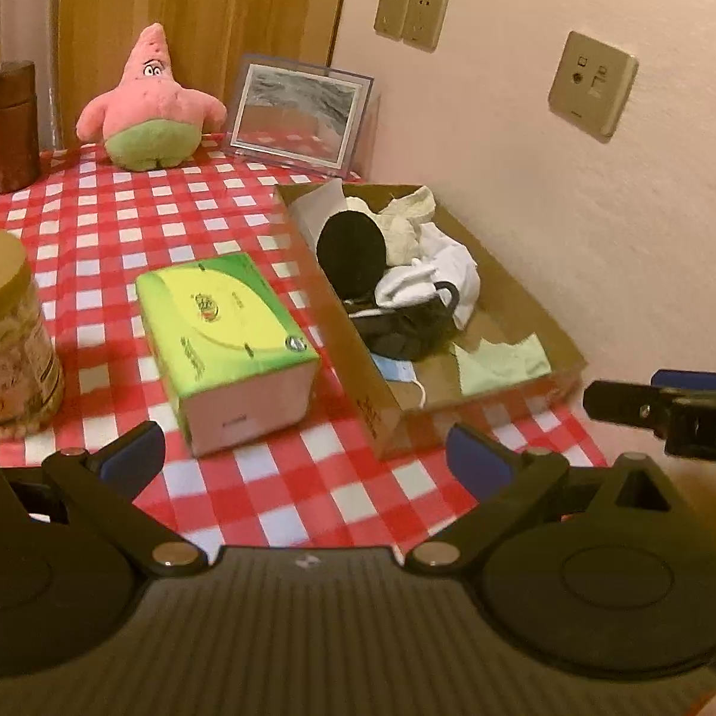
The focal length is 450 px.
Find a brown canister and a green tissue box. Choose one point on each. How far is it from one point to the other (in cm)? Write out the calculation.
Brown canister: at (5, 125), depth ≈ 49.4 cm
Green tissue box: at (222, 333), depth ≈ 29.1 cm
Offset across the image ≈ 47.9 cm
Depth offset = 49.4 - 29.1 = 20.3 cm
Straight-line distance = sqrt(offset across the image^2 + depth offset^2) = sqrt(47.9^2 + 20.3^2) = 52.0 cm
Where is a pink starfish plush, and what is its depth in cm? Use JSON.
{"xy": [150, 114], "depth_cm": 57.5}
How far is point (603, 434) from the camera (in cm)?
36.0
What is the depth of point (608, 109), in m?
0.30
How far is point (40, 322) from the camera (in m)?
0.28
